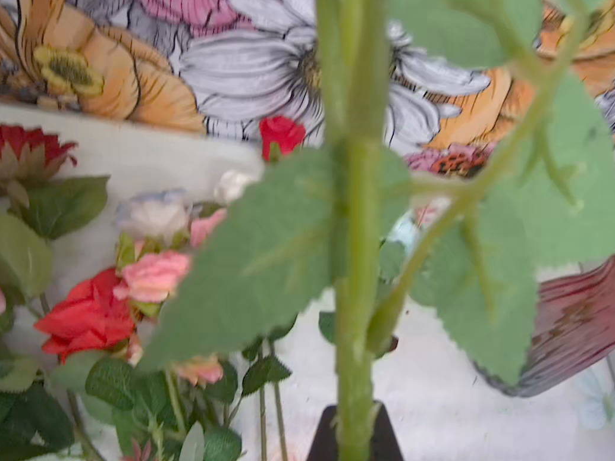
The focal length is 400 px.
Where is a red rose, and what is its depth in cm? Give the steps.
Position in the image: (90, 321)
Endpoints: (72, 288), (93, 348)
Size in pixels = sqrt((93 - 72)^2 + (348 - 288)^2) = 64 px
Physical size: about 4.8 cm
Depth = focal length * physical size / size in pixels = 400 * 4.8 / 64 = 30.0 cm
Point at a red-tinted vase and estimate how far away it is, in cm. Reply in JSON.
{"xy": [598, 309], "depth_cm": 33.2}
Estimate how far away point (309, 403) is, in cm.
37.6
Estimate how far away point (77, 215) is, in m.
0.363
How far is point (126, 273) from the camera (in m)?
0.299
